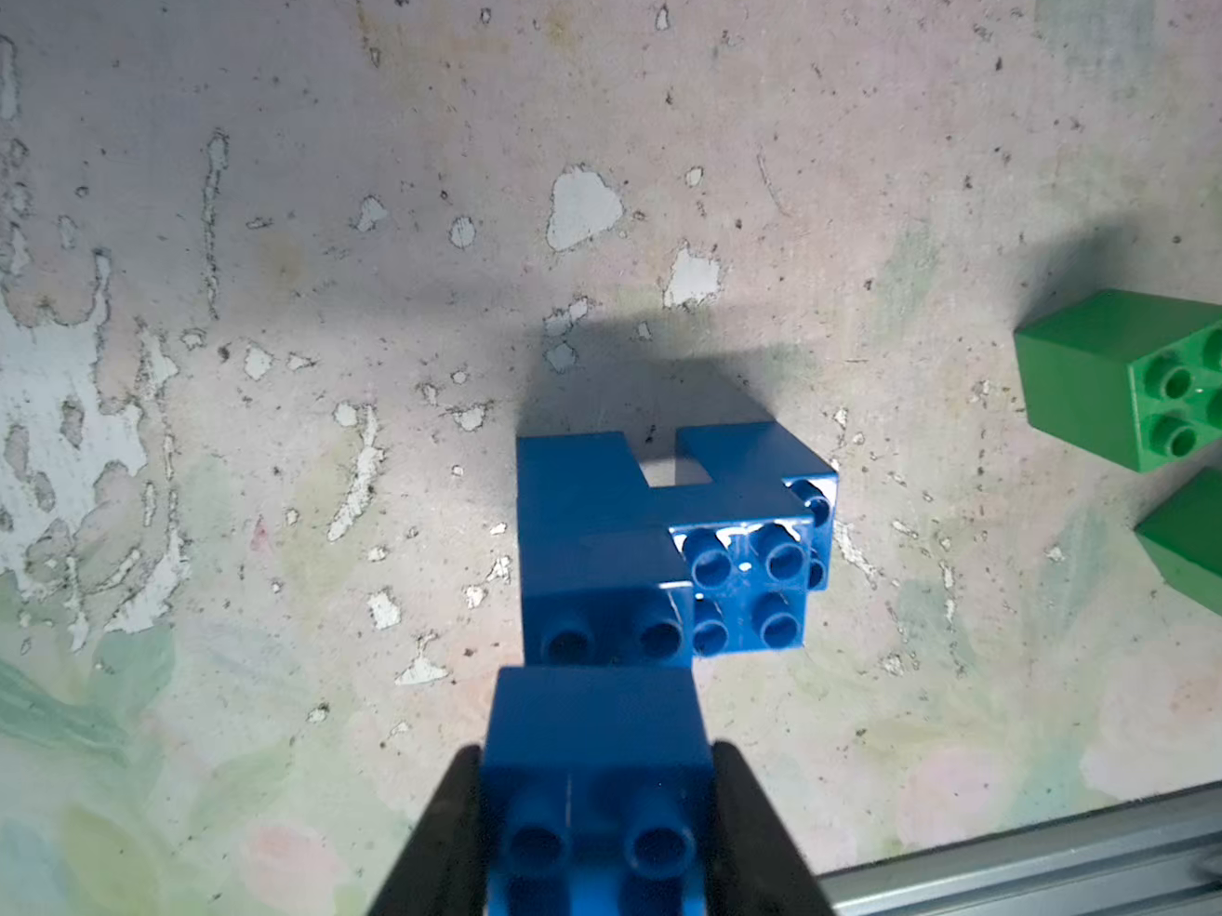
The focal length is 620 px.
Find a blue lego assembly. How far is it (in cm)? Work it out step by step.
Position in the image: (594, 766)
Edge pixels: (481, 791), (711, 791)
Apparent size = 711 - 481 = 230 px
True size: about 3.0 cm
Depth = focal length * true size / apparent size = 620 * 3.0 / 230 = 8.1 cm
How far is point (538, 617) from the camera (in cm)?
11.6
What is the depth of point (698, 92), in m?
0.159
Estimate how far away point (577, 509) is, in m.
0.144
